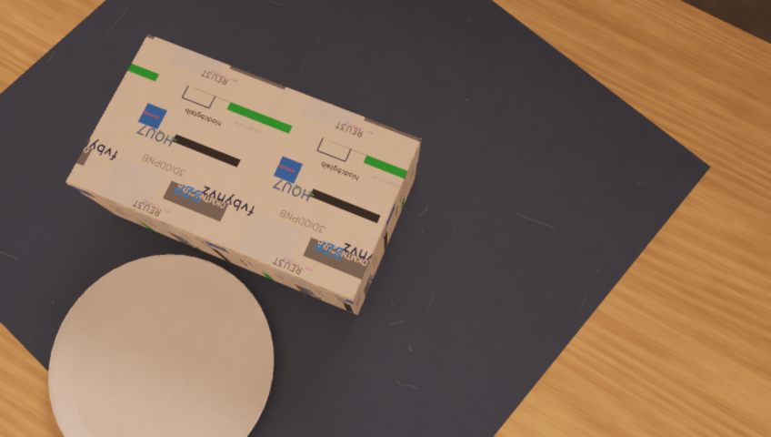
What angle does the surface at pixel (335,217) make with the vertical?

~90 degrees

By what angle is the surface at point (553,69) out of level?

~0 degrees

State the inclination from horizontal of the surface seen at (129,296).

~0 degrees

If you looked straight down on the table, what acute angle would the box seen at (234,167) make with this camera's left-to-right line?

~22 degrees

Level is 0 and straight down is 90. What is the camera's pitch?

~75 degrees

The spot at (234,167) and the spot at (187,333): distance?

~132 mm

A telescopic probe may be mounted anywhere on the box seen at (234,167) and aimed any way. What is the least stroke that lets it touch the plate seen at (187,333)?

~6 mm

